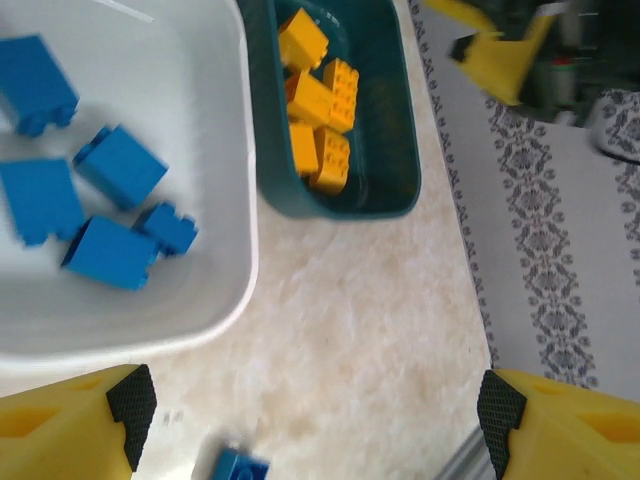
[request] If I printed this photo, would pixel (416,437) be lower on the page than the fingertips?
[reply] Yes.
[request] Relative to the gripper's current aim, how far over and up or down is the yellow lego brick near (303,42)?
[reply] Left 0.012 metres / up 0.080 metres.
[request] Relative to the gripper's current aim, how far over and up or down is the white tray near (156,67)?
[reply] Left 0.117 metres / up 0.062 metres.
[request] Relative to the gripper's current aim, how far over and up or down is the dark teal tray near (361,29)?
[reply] Right 0.047 metres / up 0.094 metres.
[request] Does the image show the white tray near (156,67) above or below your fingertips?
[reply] Above.
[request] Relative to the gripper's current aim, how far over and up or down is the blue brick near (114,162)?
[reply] Left 0.120 metres / up 0.013 metres.
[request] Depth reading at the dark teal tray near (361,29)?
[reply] 0.412 metres.
